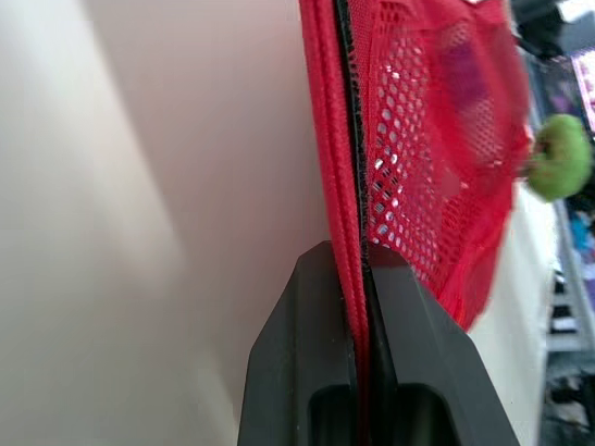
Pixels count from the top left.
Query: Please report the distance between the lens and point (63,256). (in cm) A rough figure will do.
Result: Point (63,256) sits about 8 cm away.
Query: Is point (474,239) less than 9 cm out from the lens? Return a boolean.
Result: False
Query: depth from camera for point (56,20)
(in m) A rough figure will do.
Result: That's 0.08 m.
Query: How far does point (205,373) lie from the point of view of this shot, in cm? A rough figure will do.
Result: Roughly 9 cm from the viewpoint.
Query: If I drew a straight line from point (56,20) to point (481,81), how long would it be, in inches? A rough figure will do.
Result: My estimate is 8 in.
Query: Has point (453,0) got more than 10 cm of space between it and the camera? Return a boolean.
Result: True
